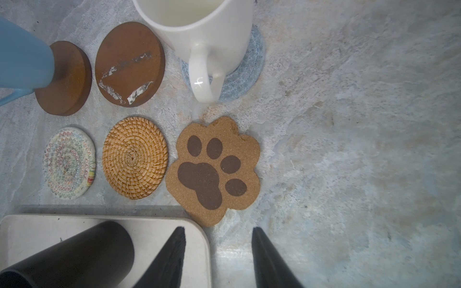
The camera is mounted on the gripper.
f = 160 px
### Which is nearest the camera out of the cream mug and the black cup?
The cream mug

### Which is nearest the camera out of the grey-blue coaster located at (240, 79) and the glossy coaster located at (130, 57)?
The grey-blue coaster

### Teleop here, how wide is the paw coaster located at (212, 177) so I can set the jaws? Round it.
12 centimetres

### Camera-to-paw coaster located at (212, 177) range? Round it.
20 centimetres

